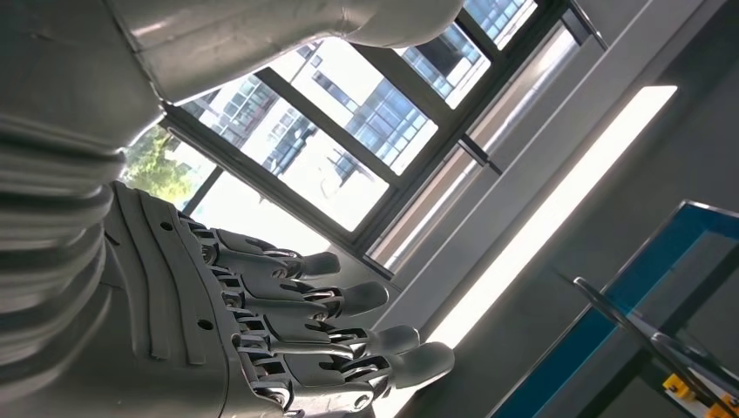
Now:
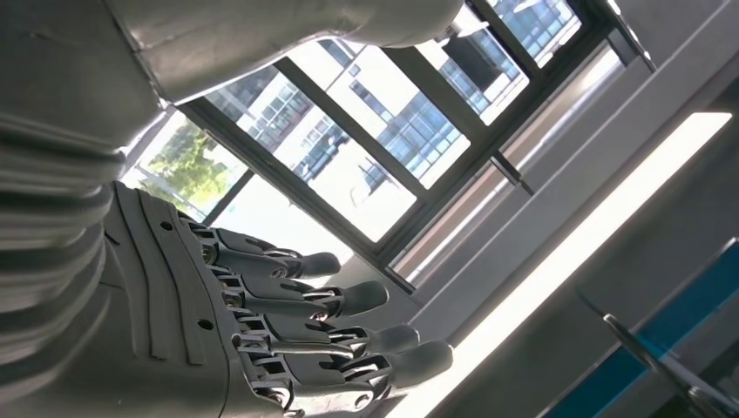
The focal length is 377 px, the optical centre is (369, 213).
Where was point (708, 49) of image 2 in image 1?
[652, 26]
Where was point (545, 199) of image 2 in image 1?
[512, 178]
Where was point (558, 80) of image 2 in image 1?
[518, 61]
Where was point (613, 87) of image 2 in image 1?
[570, 66]
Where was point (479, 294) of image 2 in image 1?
[456, 275]
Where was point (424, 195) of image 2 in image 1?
[396, 181]
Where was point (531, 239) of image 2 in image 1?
[501, 218]
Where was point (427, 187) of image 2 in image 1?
[398, 173]
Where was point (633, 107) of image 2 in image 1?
[589, 84]
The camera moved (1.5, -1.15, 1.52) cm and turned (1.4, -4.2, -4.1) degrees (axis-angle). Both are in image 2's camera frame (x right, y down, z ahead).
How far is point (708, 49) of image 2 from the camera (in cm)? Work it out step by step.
Same point in image 1: (652, 26)
Lens distortion: small
Without the rotation = (652, 26) rotated by (-1.4, 4.2, 4.1) degrees = (707, 49)
Disparity in x = 707 - 708 = -1 px, too small to triangulate
Depth by eye: about 294.5 cm
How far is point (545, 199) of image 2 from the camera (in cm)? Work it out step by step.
Same point in image 1: (512, 178)
Lens distortion: small
Without the rotation = (512, 178) rotated by (-1.4, 4.2, 4.1) degrees = (546, 198)
Disparity in x = 546 - 545 = 1 px, too small to triangulate
Depth by eye: about 296.2 cm
